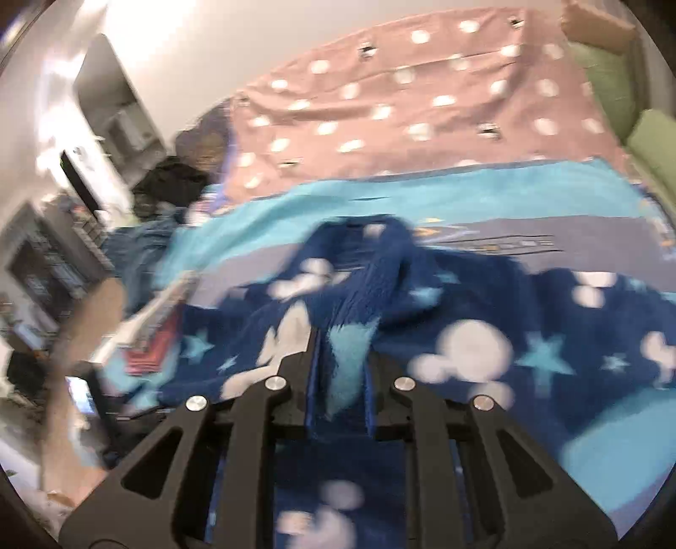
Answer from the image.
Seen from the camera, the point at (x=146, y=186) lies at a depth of 950 mm.
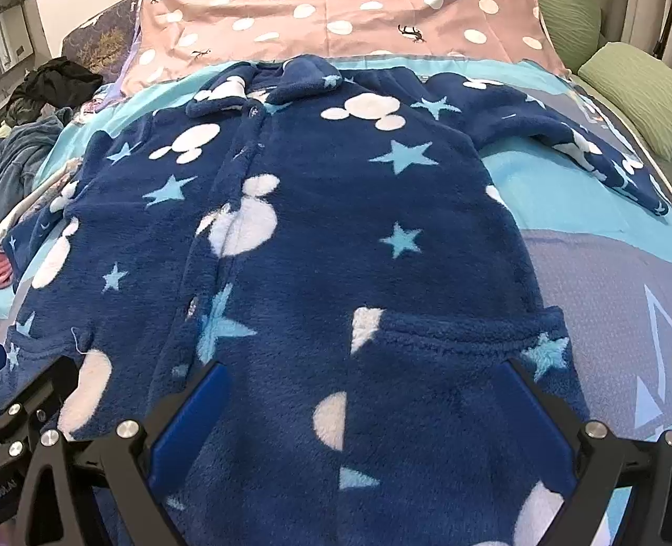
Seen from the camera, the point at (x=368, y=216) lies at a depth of 204 mm.
